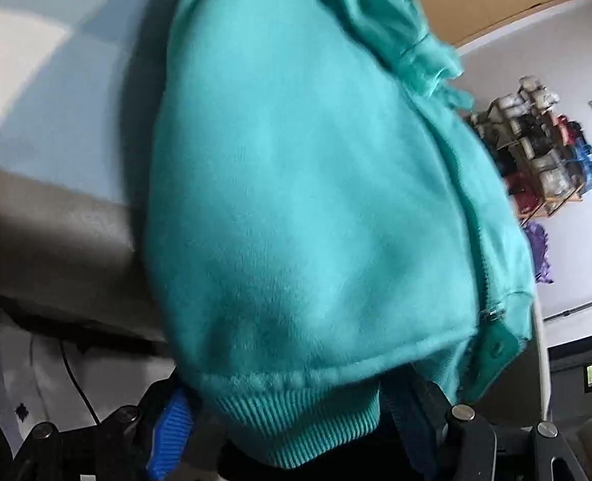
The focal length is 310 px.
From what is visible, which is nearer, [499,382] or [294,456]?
[294,456]

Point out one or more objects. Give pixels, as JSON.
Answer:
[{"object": "teal zip-up fleece hoodie", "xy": [320, 211]}]

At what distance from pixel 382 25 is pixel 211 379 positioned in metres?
0.257

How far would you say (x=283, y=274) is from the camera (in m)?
0.074

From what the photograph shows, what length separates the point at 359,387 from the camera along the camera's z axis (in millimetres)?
89

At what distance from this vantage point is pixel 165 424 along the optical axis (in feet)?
0.224

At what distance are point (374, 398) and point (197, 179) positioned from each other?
89 mm

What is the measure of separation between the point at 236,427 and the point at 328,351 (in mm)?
36

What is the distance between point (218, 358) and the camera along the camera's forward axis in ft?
0.235

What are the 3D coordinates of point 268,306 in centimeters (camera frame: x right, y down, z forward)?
(-0.7, 1.6, 7.2)

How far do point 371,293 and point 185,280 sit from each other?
5.1 cm

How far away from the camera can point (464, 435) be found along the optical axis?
57mm

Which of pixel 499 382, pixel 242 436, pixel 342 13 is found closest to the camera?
pixel 242 436

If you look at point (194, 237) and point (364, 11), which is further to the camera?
point (364, 11)

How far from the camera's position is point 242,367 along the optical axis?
0.234ft

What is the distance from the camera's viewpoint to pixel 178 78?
0.077 m

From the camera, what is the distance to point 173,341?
0.073 meters

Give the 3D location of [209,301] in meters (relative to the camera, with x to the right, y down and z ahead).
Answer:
(-0.021, 0.015, 0.073)
